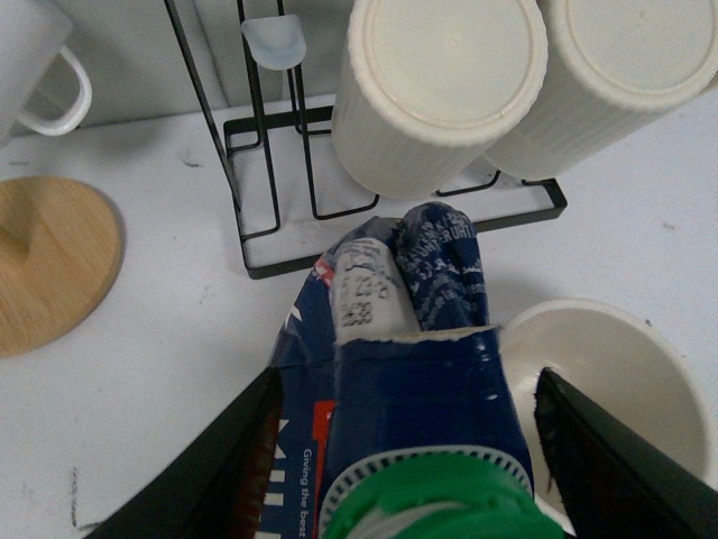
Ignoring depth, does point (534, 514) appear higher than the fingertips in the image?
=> no
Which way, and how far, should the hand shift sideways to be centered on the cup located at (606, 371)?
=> 4.5 in to the right
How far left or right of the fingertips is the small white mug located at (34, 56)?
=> 5.8 in to the left
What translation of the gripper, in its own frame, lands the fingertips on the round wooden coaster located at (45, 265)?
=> 7.8 in to the left, 2.4 in down, 6.3 in forward
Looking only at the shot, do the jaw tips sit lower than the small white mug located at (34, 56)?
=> yes
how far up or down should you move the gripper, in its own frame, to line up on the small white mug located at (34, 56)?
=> 2.2 in up
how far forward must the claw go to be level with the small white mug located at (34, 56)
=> 5.3 in
